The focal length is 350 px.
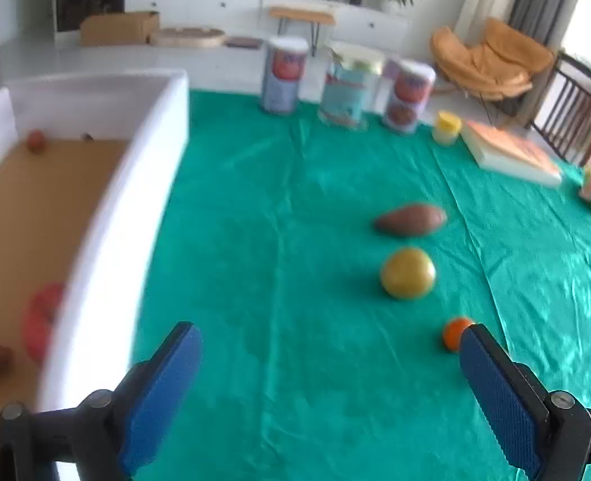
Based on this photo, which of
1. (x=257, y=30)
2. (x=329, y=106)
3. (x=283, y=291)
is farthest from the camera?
(x=257, y=30)

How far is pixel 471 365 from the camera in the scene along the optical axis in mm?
95

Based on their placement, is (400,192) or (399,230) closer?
(399,230)

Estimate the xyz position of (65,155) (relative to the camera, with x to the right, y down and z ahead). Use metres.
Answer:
(-0.322, -0.112, 0.395)

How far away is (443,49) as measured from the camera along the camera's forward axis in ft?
5.632

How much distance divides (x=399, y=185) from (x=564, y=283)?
27.4 cm

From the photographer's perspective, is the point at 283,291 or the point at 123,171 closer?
the point at 123,171

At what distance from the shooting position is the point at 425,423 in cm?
23.8

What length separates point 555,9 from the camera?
154.4 centimetres

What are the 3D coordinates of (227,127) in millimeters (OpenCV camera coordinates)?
(-103, -165, 489)

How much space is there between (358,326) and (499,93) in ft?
6.455

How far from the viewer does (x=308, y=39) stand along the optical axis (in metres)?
2.441

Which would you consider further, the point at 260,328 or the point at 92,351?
the point at 260,328

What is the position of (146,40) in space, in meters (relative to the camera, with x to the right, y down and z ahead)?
(-1.186, -1.509, 2.178)

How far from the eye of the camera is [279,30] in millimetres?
2388

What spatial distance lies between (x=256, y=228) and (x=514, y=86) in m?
1.935

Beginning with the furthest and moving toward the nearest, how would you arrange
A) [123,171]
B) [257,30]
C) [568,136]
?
[257,30]
[568,136]
[123,171]

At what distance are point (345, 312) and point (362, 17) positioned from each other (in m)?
2.743

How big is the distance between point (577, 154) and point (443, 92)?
1.050 m

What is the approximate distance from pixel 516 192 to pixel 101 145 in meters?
0.656

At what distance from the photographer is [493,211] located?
0.447 metres

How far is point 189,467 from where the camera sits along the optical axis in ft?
0.648

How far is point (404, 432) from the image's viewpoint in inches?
9.17
